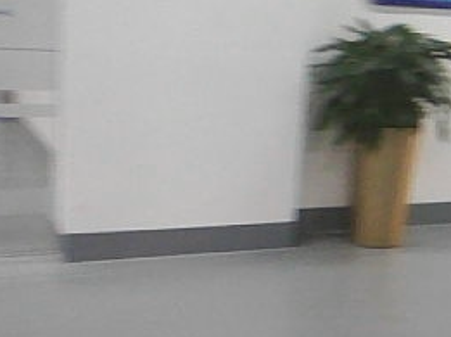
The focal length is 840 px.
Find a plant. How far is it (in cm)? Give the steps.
Pixel: (382, 78)
Edges: (383, 128), (391, 26)
Apparent size = √((391 − 383)² + (128 − 26)²) = 102 px
Real size ≈ 41.5 cm
Distance = focal length × real size / apparent size = 840 × 41.5 / 102 = 341.8 cm
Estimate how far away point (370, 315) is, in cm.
285.8
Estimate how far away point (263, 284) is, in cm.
311.9
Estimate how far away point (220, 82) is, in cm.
336.6
